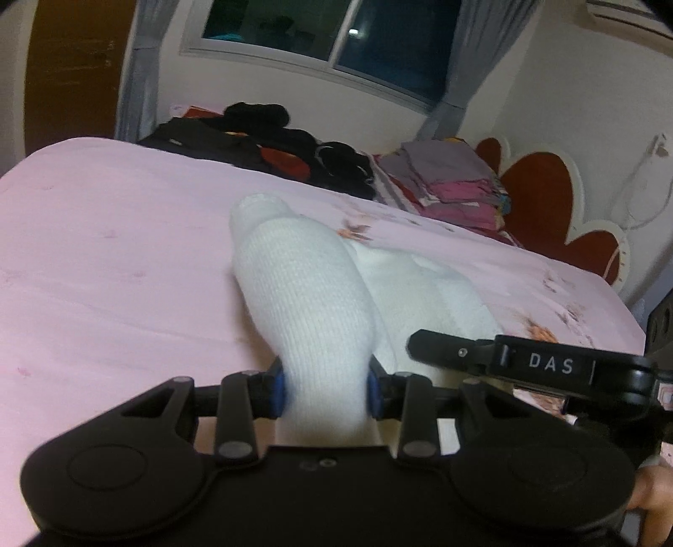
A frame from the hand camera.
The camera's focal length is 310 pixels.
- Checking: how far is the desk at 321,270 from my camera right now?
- not in this picture
- Check: the pink bed sheet at 105,235 nearer than 10 cm to camera?
- no
